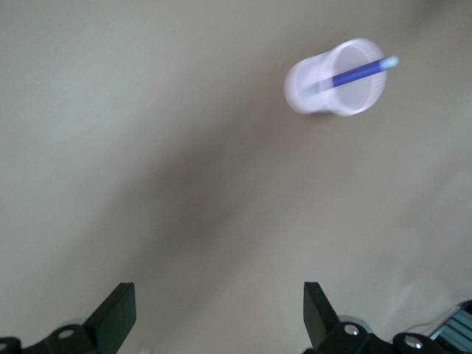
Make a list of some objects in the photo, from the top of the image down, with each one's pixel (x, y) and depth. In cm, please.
- blue pen: [383, 64], 32.7 cm
- clear plastic cup: [355, 97], 39.0 cm

